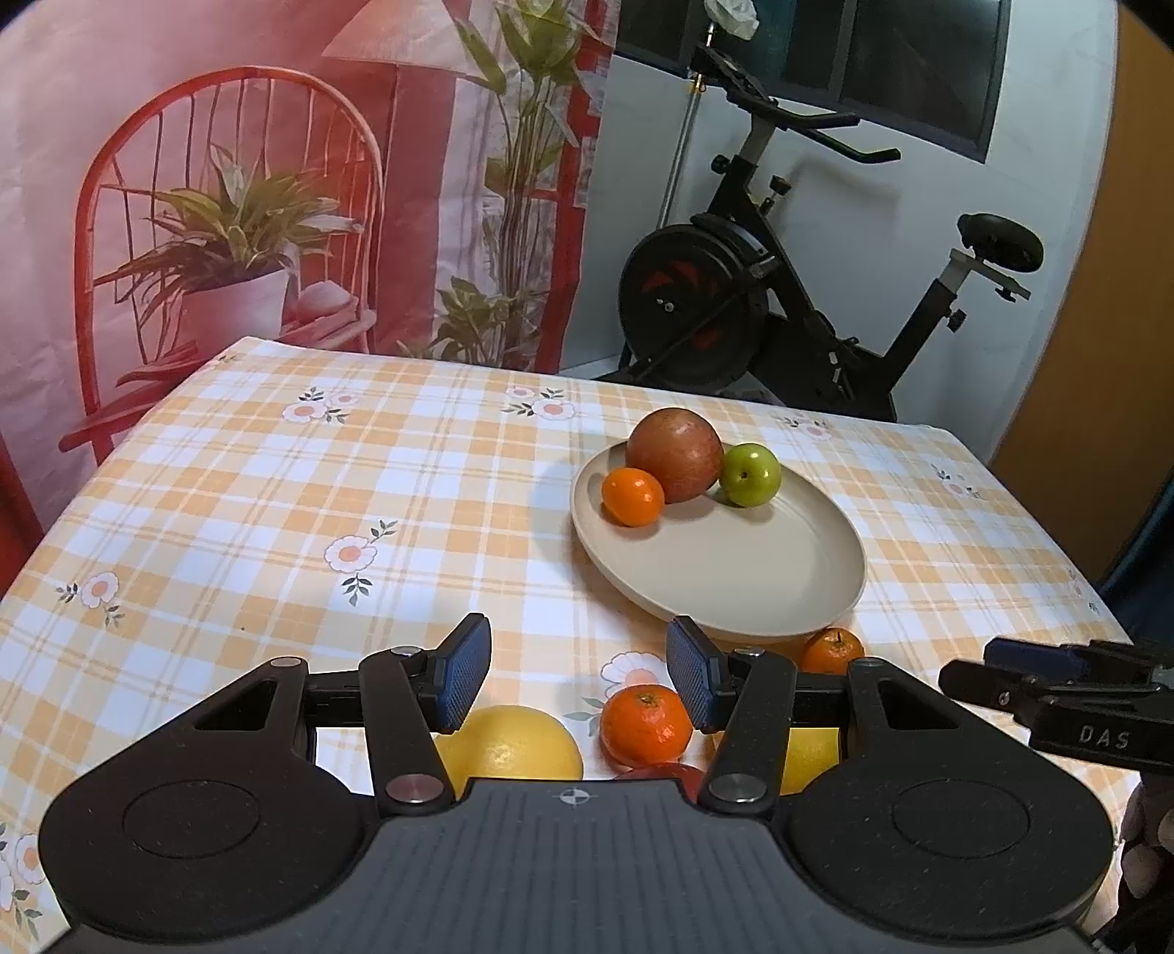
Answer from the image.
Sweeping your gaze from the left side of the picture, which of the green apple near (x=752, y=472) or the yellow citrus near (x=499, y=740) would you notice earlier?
the yellow citrus
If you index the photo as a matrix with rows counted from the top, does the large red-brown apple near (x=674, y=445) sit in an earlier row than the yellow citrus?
yes
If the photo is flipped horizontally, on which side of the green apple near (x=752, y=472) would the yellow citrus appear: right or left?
right
